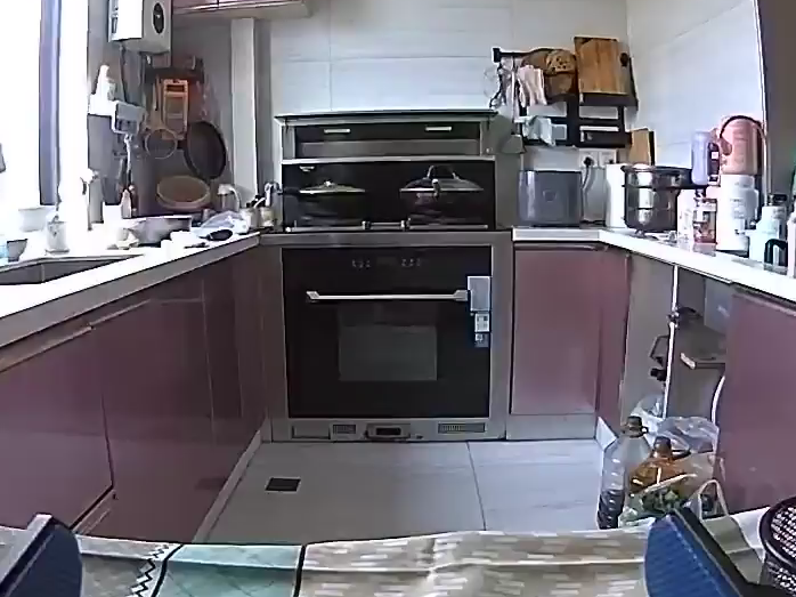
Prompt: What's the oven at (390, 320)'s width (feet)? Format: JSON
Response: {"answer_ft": 2.7}

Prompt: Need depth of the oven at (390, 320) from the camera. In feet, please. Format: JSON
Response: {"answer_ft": 8.4}

